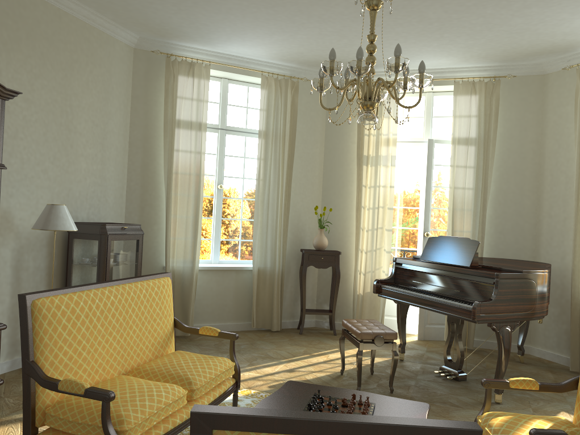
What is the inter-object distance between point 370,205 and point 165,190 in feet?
8.81

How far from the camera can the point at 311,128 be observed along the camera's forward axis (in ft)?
23.4

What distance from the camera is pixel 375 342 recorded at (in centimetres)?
448

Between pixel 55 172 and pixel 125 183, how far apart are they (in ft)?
3.57

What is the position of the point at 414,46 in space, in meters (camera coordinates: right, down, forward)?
(1.45, -1.98, 5.83)

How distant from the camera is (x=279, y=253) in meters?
6.74

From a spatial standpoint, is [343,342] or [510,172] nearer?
[343,342]

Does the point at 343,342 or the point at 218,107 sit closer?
the point at 343,342

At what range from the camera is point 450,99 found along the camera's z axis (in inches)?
274

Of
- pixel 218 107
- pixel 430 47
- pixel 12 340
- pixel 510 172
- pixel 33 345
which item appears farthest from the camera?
pixel 218 107

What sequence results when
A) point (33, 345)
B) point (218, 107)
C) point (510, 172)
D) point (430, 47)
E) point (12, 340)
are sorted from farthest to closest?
1. point (218, 107)
2. point (510, 172)
3. point (430, 47)
4. point (12, 340)
5. point (33, 345)

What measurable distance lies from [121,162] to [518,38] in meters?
4.66

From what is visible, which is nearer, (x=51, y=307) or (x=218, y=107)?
(x=51, y=307)

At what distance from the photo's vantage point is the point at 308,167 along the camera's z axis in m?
7.13

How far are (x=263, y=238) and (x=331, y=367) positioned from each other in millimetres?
2094

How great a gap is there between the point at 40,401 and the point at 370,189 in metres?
5.04

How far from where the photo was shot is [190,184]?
6.18 metres

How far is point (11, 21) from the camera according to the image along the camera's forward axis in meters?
4.47

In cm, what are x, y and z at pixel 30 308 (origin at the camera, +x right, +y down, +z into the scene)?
(-130, 46, 252)

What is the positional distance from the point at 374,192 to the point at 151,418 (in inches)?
190

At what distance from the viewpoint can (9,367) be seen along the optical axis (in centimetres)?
462

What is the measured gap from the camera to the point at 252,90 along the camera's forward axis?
708 cm

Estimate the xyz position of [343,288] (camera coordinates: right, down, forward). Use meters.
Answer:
(0.75, 1.00, 7.09)
